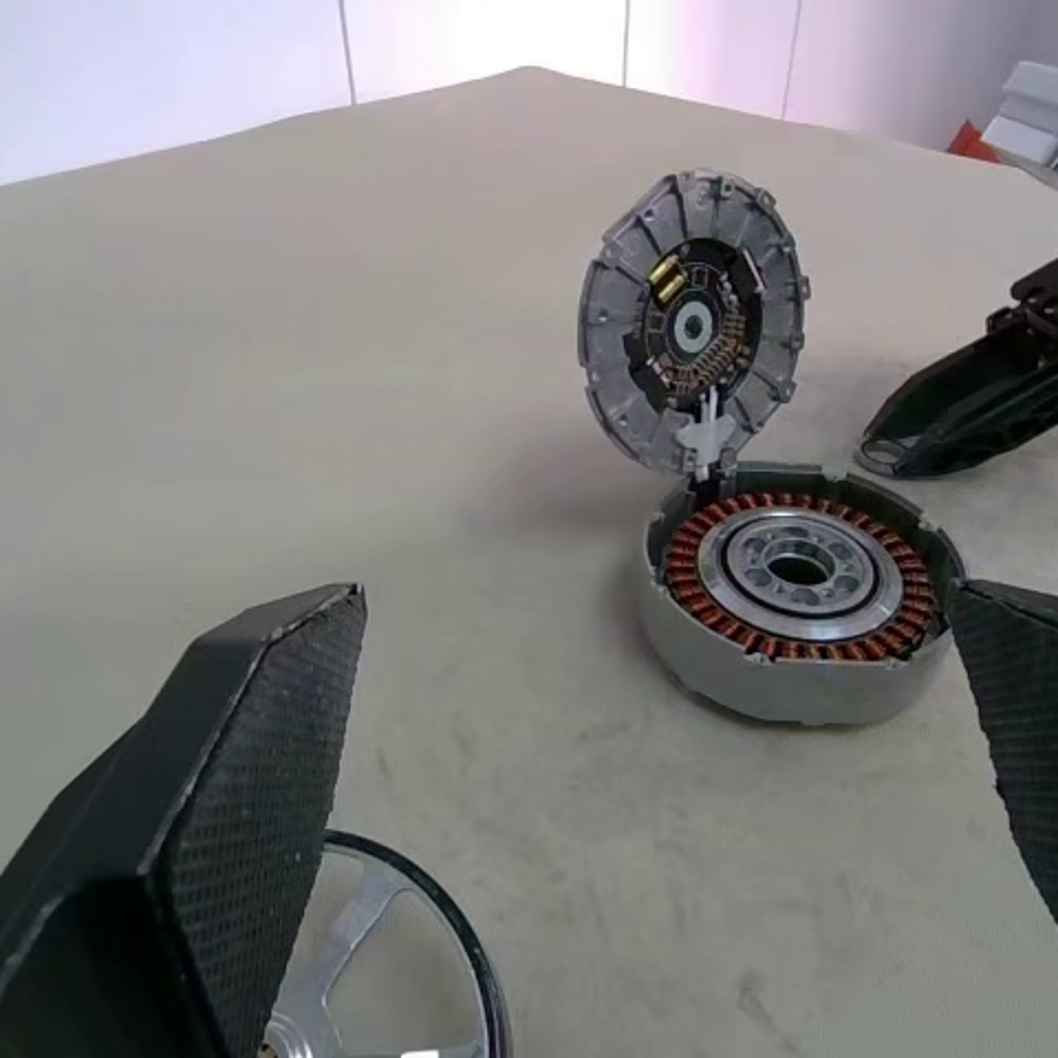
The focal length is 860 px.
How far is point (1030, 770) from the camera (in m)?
0.085
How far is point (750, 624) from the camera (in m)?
0.228
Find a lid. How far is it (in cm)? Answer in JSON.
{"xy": [695, 296], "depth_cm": 25.1}
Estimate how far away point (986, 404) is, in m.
0.299
